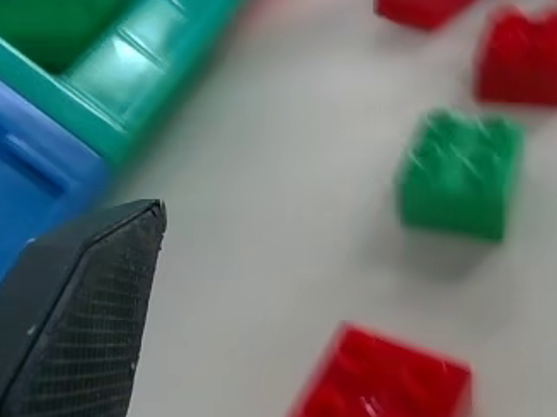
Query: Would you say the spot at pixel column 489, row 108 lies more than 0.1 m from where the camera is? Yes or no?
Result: Yes.
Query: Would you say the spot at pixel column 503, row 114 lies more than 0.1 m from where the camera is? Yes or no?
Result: Yes.
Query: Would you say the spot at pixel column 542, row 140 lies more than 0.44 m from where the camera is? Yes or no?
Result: No.
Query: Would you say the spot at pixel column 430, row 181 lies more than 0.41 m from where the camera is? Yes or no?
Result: No.
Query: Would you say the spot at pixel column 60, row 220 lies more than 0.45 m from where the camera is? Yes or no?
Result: No.
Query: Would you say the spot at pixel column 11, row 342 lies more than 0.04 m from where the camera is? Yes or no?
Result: Yes.
